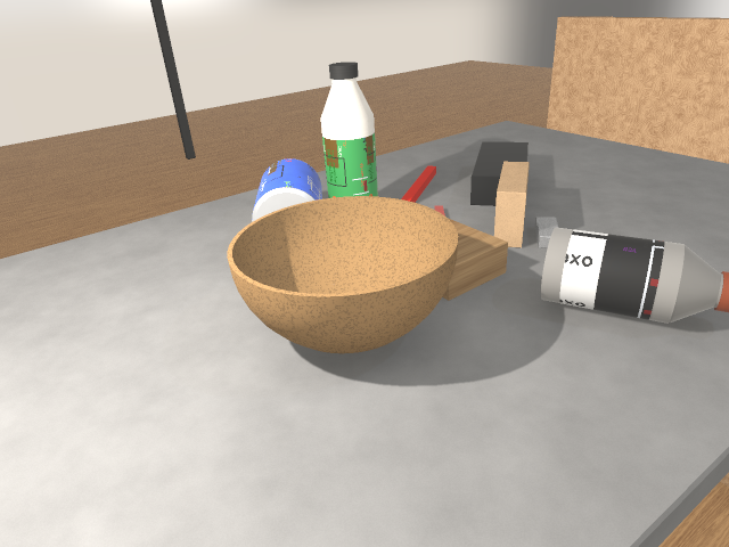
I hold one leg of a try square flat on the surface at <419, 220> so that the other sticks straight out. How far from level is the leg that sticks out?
Approximately 6 deg.
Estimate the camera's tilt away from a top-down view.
Approximately 61 deg.
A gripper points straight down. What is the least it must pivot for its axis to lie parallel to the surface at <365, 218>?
Approximately 10 deg.
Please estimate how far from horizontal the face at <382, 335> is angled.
Approximately 59 deg.
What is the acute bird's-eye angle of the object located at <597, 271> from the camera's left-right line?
Approximately 27 deg.
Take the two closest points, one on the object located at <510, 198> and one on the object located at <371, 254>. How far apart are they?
Approximately 11 cm.
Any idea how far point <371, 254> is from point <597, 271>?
Approximately 19 cm.
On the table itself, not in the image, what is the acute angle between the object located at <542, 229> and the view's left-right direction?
Approximately 79 deg.
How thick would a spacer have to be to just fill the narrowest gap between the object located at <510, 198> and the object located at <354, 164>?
Approximately 14 cm.
